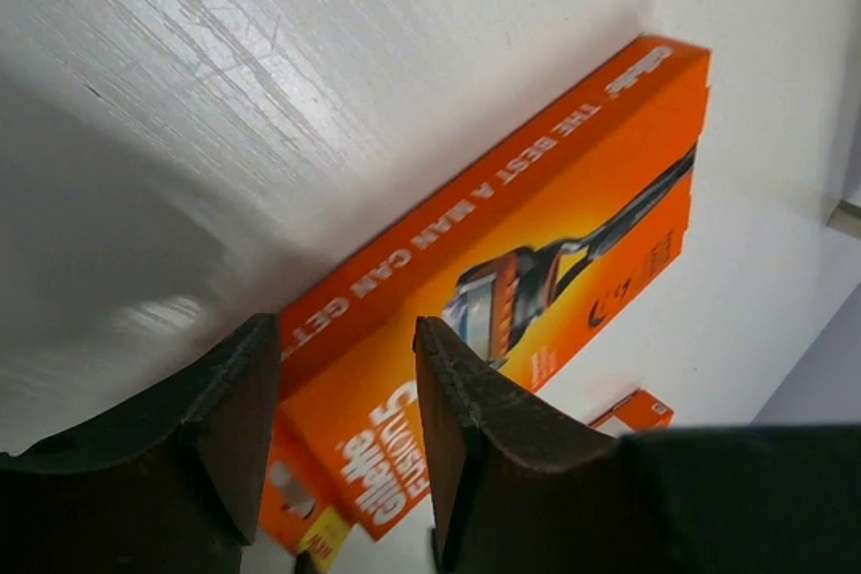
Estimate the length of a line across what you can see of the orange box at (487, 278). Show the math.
Real size: about 17.0 cm
Edges: (300, 455), (706, 72)
Size in the image = sqrt((706 - 300)^2 + (455 - 72)^2) = 558 px
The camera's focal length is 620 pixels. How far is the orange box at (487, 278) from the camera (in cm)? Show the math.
Depth = focal length * real size / size in the image = 620 * 17.0 / 558 = 18.9 cm
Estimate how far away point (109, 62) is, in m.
0.110
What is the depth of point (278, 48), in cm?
12.9
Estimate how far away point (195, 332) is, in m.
0.152
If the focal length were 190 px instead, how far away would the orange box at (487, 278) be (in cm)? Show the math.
Depth = focal length * real size / size in the image = 190 * 17.0 / 558 = 5.8 cm
